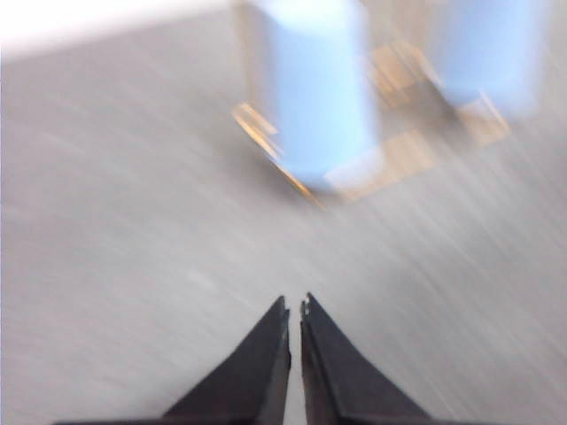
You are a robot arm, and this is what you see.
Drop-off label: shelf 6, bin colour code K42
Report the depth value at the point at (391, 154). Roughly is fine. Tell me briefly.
Looks like 39 cm.
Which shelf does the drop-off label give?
Shelf 6
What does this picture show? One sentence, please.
It is a blurry view of a grey surface with light blue objects and some tan or wooden-looking pieces near the top, and dark gripper fingertips at the bottom edge.
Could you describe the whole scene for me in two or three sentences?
Most of the view is a plain grey surface, blurred and softly streaked with lighter patches. Towards the upper right are two light blue shapes with tan, wood-coloured pieces around them. The dark, pointed tips of a gripper reach in from the bottom edge.
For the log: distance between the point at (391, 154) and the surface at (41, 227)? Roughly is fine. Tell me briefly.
Looks like 32 cm.
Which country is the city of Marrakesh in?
Marrakesh is in Morocco.
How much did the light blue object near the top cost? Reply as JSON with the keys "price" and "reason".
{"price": null, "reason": "A photo can't show what the object cost, and no price tag is visible."}
